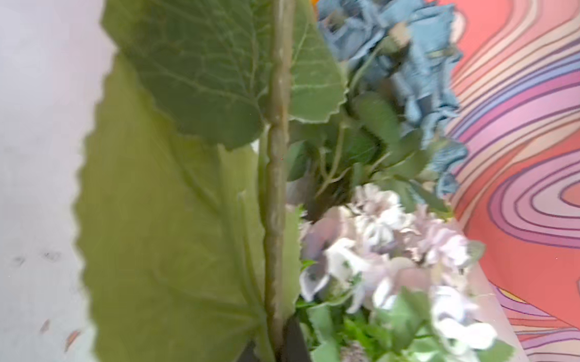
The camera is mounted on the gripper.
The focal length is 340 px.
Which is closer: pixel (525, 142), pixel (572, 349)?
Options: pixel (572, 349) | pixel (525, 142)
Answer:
pixel (525, 142)
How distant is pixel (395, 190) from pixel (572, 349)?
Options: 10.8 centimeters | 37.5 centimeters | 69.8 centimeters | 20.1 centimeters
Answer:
69.8 centimeters
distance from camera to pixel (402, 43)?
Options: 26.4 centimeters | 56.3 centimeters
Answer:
26.4 centimeters
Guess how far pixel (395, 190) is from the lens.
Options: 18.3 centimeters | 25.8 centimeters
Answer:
25.8 centimeters
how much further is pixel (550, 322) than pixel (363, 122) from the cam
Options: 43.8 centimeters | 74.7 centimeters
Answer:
43.8 centimeters
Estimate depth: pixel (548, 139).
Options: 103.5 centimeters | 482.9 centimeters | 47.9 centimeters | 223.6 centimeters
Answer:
47.9 centimeters
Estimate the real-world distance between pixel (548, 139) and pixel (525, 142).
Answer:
2.5 centimeters.
